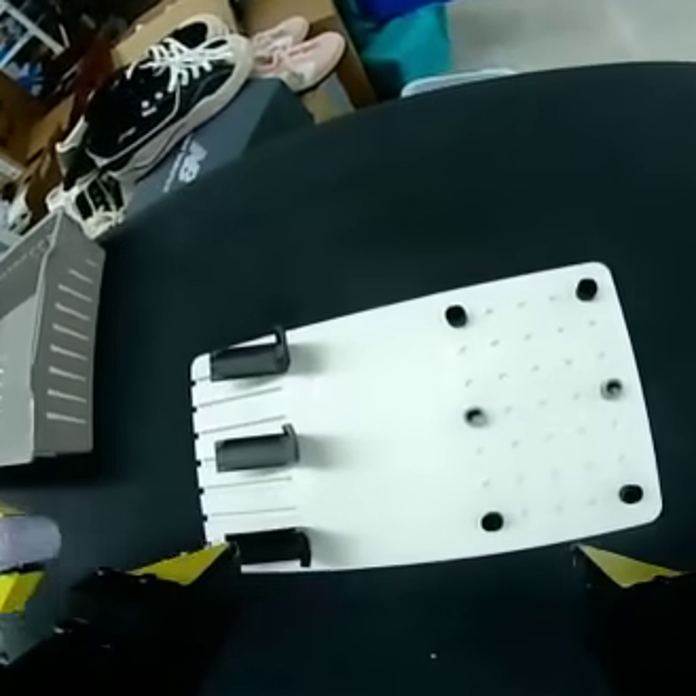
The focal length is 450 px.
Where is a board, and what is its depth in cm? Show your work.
Location: (443, 417)
Edges: (392, 304), (443, 559)
Apparent size = sqrt((443 - 392)^2 + (559 - 304)^2) = 260 px
True size: about 15.9 cm
Distance from the camera = focal length * true size / apparent size = 450 * 15.9 / 260 = 27.5 cm
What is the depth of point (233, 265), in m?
0.328
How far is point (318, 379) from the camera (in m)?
0.284
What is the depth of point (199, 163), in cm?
54.0
